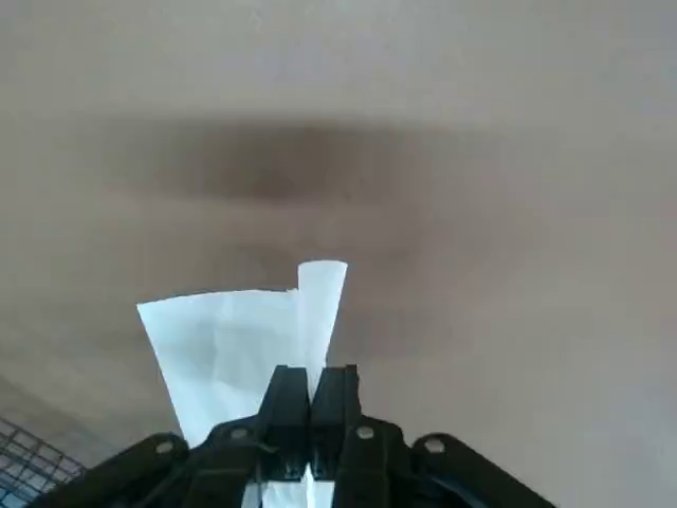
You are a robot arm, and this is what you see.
[request] Estimate how far from the lens the surface at (585, 376) is. [millimetres]
[reply] 234 millimetres
[request] From this vantage point, how far off is the white tissue near (227, 337), in millimetres?
[reply] 195 millimetres
[request] For this image, is the camera closer to the surface at (324, 247) or not, when compared with the surface at (310, 89)? Answer yes or no.
[reply] No
[request] What's the depth of the surface at (19, 356) in this frame, in millimetres?
[reply] 207 millimetres
[request] From the camera, how far is the surface at (5, 270), in millimetres?
[reply] 187 millimetres
[request] Could you estimate how far the surface at (543, 449) is from the camera, in millimetres?
[reply] 258 millimetres
[request] Please compute the straight-line distance between the surface at (310, 89) and the white tissue near (227, 337). [millimetres]
[reply] 118 millimetres
